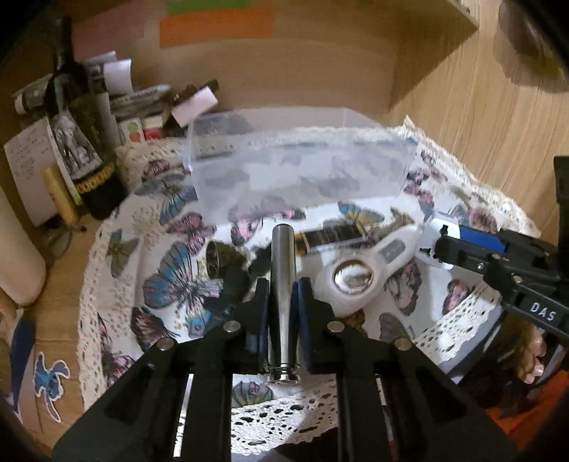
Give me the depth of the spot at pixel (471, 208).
About 10.4 inches
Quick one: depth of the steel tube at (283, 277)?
About 4.7 inches
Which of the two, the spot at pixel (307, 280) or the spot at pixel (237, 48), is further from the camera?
The spot at pixel (237, 48)
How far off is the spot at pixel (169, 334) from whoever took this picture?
About 5.2 inches
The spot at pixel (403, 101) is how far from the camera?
About 16.2 inches
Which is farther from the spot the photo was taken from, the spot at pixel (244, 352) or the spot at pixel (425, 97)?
The spot at pixel (425, 97)
